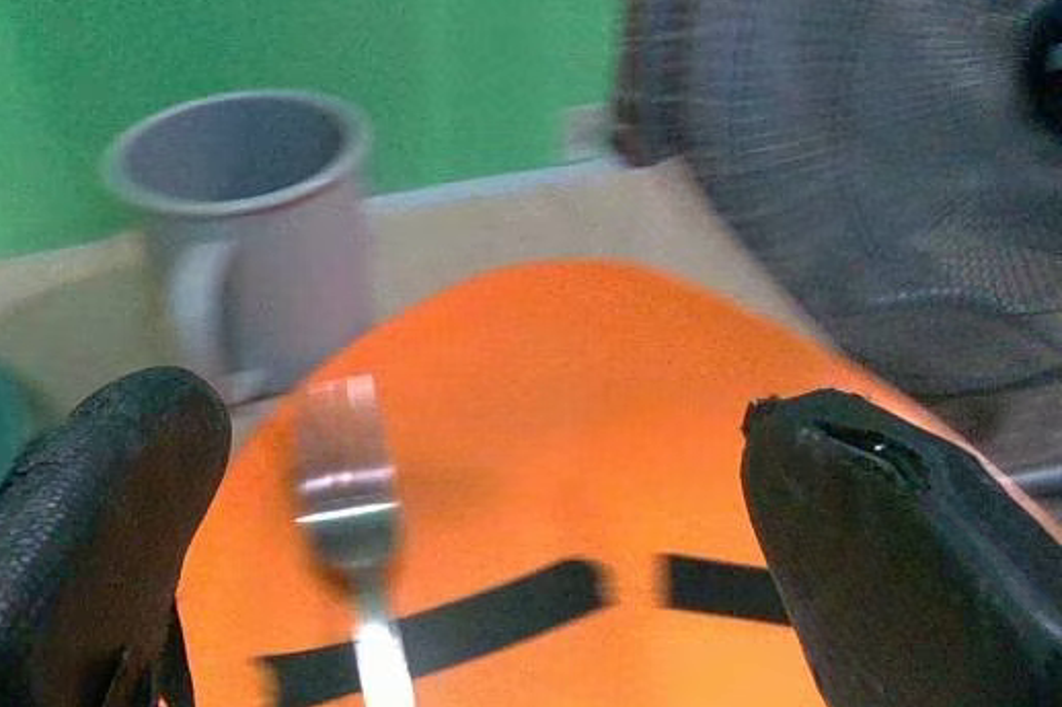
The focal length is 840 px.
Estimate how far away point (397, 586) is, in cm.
22.9
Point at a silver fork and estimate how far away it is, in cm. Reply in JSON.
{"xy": [344, 461], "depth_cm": 25.3}
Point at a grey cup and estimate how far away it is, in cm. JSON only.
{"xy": [243, 181], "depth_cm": 30.2}
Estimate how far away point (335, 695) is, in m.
0.202
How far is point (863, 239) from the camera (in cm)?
50.0
